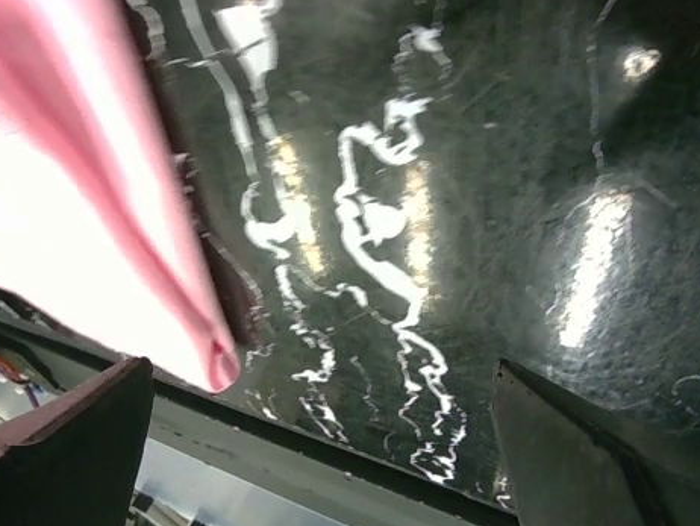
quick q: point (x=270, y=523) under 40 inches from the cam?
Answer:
Yes.
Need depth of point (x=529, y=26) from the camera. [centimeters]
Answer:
12 centimeters.
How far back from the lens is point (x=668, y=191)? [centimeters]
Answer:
13 centimeters.
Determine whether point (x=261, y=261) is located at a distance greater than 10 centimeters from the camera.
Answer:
Yes.
